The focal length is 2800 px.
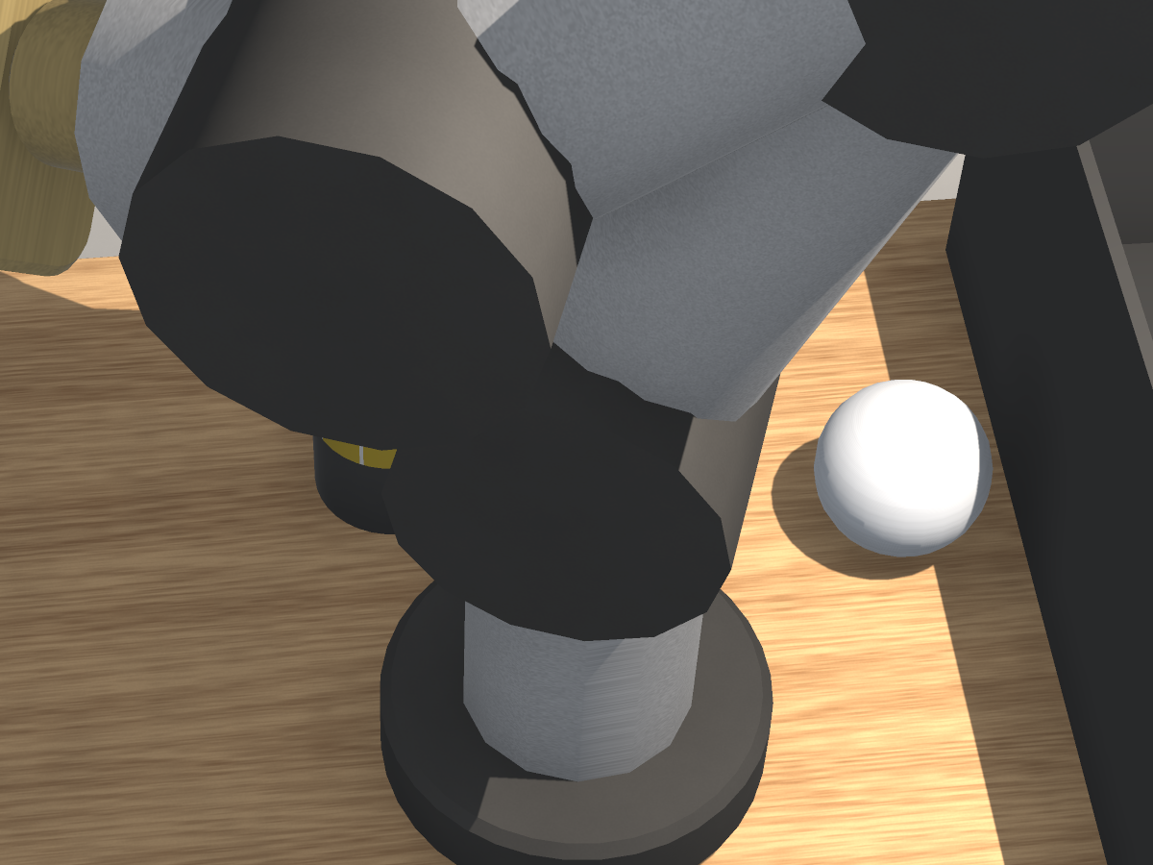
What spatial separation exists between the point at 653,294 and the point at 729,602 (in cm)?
26.6

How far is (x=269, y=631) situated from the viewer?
103.3cm

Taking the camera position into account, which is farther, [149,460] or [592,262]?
[149,460]

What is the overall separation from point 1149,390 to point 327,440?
0.308m

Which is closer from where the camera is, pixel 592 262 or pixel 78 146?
pixel 78 146

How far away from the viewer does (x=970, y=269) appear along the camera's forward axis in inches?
44.46

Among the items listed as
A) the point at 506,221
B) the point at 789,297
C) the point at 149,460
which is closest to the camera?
the point at 506,221

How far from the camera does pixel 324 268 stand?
652 mm

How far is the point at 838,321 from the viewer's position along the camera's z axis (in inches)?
44.98

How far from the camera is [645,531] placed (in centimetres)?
81.3

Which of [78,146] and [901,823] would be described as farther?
[901,823]

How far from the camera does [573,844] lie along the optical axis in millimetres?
940

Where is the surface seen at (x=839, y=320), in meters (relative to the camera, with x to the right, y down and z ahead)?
(0.107, -0.046, 1.143)

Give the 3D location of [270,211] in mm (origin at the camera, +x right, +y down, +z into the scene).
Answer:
(-70, -51, 641)

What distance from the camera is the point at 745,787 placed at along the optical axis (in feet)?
3.164

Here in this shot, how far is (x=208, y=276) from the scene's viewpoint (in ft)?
2.178

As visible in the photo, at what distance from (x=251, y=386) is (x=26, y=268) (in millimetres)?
100

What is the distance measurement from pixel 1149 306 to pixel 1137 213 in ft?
0.130

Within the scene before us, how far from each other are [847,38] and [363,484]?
1.414 feet

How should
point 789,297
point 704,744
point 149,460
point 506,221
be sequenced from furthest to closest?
point 149,460 > point 704,744 > point 789,297 > point 506,221

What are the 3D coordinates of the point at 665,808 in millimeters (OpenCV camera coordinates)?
(30, 128, 950)

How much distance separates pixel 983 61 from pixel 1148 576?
1.025 feet

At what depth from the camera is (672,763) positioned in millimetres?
962
